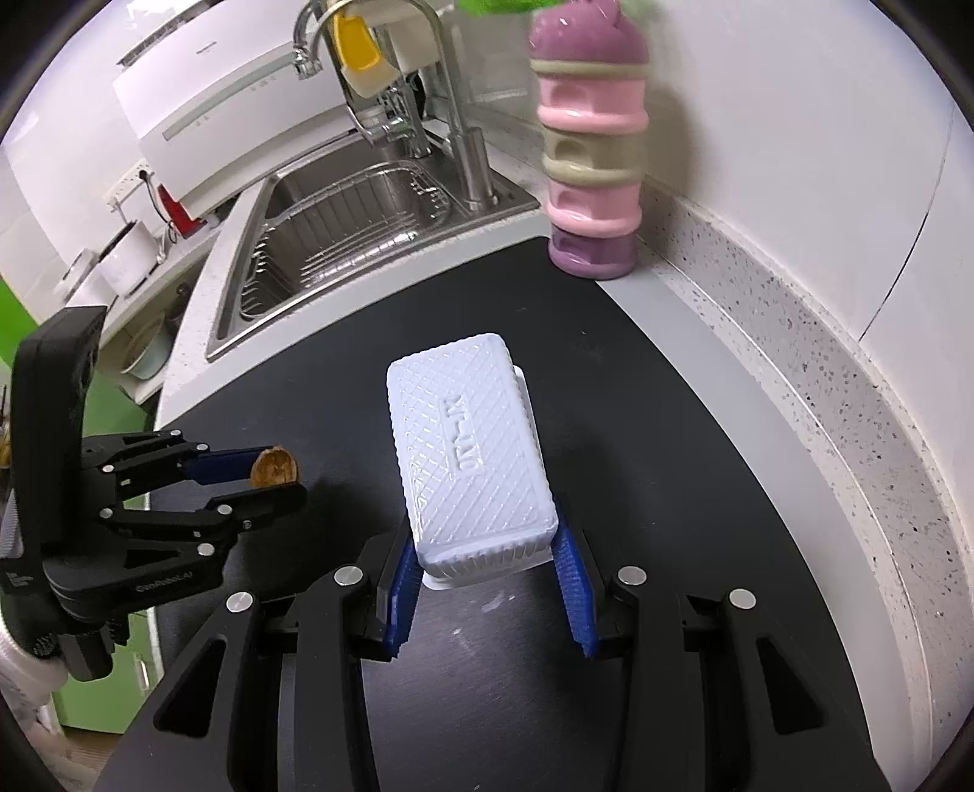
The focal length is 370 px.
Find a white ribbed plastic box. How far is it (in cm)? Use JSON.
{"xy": [469, 439], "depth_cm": 10.4}
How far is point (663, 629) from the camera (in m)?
0.059
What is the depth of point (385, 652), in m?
0.065
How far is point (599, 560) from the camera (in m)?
0.085
